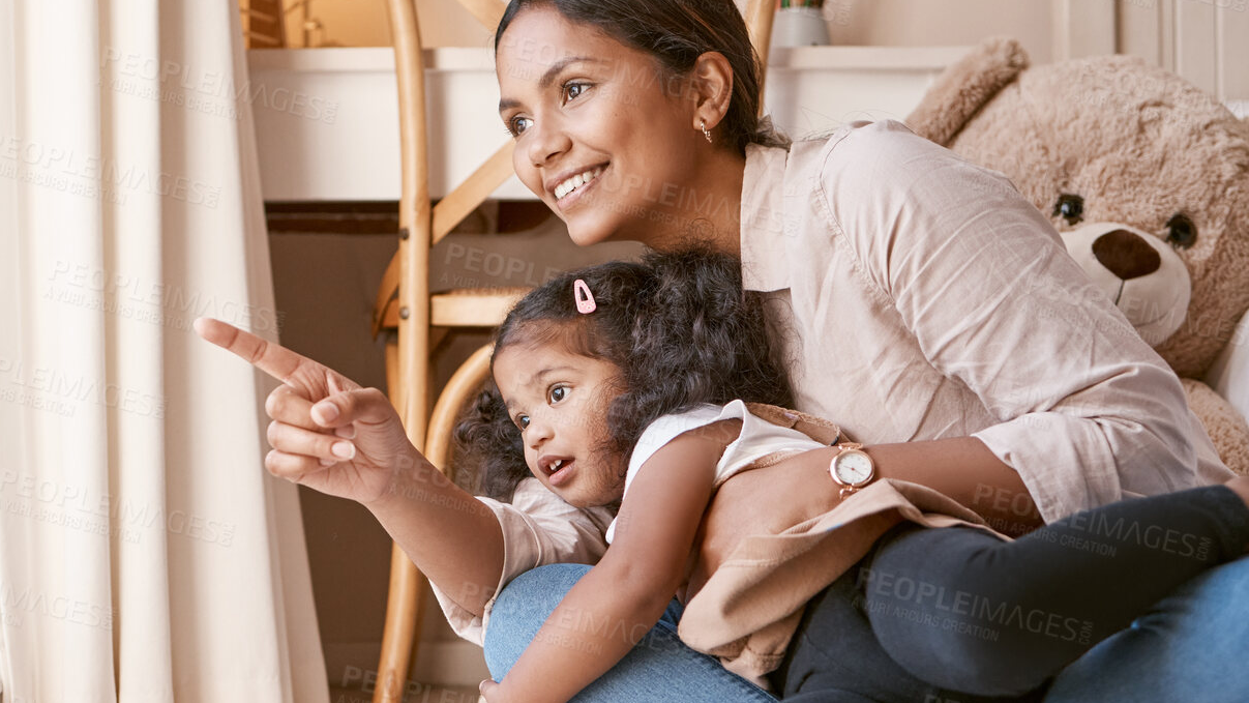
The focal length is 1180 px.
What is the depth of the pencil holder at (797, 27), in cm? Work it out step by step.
Opposite edges: (772, 27), (828, 27)
True size ≈ 8.1 cm
Size in the image = 828 - 772 = 56 px
Distance = focal length · true size / size in the image = 1180 · 8.1 / 56 = 170.7 cm
